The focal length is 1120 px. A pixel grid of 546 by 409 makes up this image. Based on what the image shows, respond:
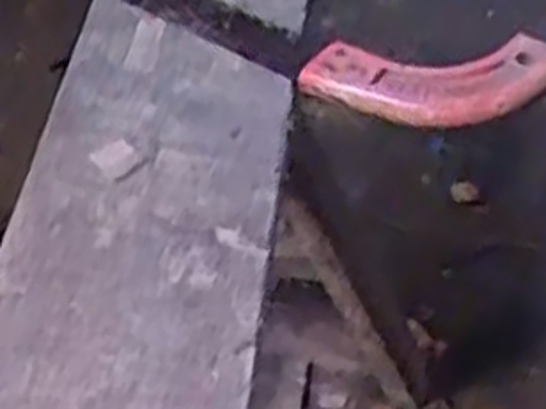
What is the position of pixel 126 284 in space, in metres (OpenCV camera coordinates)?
(-0.070, 0.038, 0.554)

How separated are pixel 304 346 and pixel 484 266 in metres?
0.21

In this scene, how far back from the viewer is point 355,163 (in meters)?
1.18

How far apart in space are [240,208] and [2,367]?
0.14 metres

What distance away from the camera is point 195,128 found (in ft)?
2.06

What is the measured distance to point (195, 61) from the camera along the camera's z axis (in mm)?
667

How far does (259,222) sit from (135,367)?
0.10 metres

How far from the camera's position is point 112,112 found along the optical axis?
639mm

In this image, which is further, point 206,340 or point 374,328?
point 374,328

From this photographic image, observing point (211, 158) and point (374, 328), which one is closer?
point (211, 158)

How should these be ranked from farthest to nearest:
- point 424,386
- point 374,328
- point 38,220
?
point 424,386
point 374,328
point 38,220

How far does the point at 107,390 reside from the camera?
517 mm

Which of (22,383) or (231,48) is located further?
(231,48)

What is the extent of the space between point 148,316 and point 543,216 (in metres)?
0.74

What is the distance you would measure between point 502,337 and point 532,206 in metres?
0.18

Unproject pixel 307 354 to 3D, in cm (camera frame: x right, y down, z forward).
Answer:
(3.4, 14.6, 109.3)

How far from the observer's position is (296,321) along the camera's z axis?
1.11 m

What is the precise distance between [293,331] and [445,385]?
15.9cm

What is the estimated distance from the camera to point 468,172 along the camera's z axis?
1.22 metres

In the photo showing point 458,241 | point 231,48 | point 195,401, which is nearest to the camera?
point 195,401

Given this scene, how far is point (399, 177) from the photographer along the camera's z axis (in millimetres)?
1195

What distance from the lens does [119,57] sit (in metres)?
0.67

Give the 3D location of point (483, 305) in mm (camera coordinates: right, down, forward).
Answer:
(213, 103, 1127)
